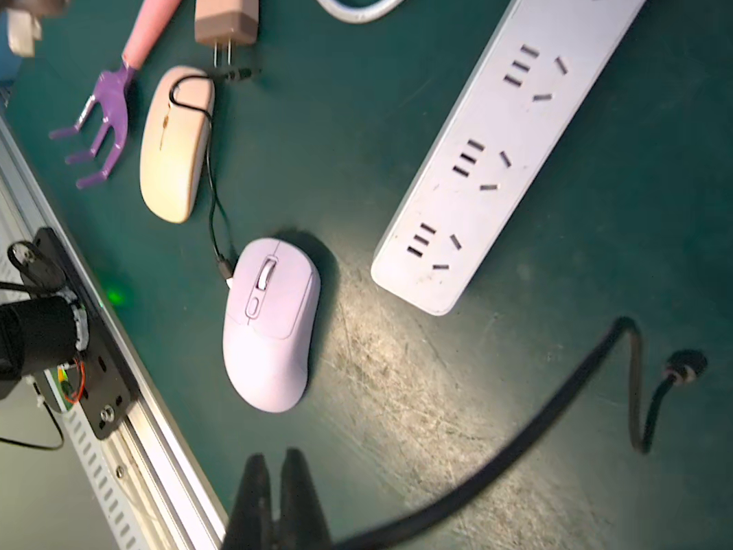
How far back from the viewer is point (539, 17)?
211 mm

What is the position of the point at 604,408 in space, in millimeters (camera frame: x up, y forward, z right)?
(-56, 252, 106)

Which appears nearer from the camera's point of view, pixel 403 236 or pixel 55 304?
pixel 403 236

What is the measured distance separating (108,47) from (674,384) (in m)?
0.45

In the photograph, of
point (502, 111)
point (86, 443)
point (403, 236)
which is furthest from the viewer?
point (86, 443)

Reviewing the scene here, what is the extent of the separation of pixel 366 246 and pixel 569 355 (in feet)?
0.37

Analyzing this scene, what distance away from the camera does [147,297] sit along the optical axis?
1.210ft

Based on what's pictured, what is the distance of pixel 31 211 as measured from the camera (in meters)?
0.43

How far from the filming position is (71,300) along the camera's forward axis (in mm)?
389

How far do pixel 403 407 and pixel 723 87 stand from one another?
8.00 inches

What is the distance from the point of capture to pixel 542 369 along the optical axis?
0.852 feet

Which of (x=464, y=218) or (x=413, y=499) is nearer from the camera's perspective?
(x=464, y=218)

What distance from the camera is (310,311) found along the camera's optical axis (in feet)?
0.96

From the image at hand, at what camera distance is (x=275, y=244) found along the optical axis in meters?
0.29

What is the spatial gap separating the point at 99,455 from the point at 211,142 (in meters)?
0.30

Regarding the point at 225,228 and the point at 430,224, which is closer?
the point at 430,224

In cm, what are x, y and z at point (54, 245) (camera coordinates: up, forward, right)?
(2.6, 40.5, -30.9)

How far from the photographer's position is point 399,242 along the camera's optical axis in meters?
0.24

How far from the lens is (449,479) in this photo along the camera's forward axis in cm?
28.3

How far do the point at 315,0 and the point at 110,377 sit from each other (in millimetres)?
334

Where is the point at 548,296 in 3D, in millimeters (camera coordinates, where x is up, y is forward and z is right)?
(-8, 255, 86)

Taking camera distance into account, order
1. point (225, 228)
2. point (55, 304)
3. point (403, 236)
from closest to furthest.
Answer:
point (403, 236), point (225, 228), point (55, 304)

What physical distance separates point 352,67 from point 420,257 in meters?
0.12
